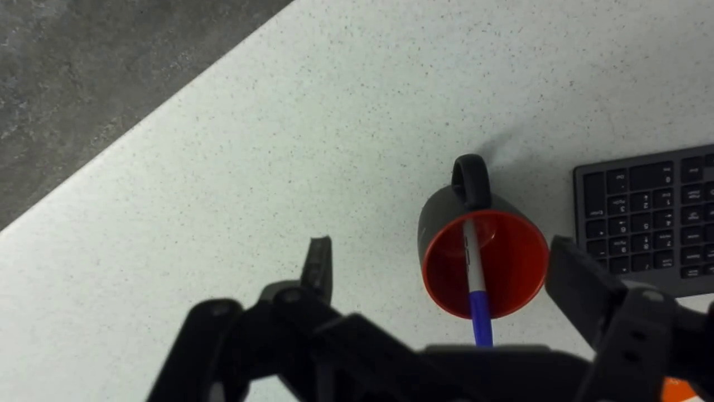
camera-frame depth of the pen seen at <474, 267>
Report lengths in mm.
325
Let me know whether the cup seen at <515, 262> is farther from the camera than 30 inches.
no
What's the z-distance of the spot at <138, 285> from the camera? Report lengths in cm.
40.4
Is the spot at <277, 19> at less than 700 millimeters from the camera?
yes
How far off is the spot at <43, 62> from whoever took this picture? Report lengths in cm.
126.2
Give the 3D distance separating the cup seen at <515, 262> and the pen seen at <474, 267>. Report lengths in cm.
3.4
